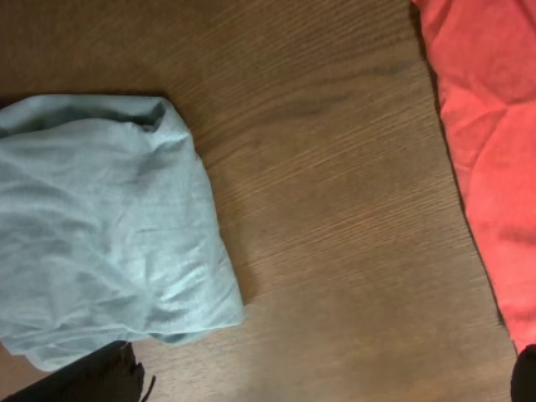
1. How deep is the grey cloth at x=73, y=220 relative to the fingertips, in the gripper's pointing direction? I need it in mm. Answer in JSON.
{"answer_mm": 177}
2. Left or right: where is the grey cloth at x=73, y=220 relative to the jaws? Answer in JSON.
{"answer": "left"}
